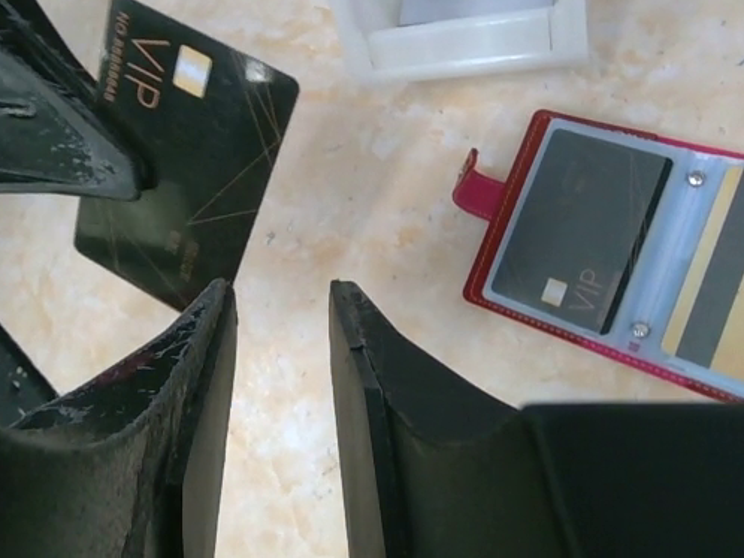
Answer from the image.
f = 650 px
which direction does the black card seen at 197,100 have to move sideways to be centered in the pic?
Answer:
Right
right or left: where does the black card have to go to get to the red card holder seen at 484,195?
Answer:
Right
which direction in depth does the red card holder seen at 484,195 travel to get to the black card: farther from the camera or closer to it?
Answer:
Closer
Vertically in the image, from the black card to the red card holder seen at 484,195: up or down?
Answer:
Down
